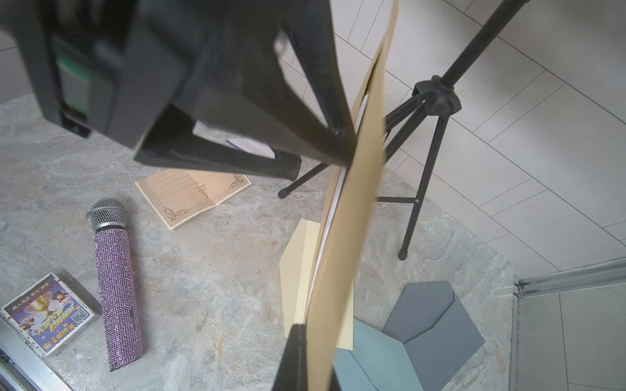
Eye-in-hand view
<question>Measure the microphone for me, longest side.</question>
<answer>23.3 cm</answer>
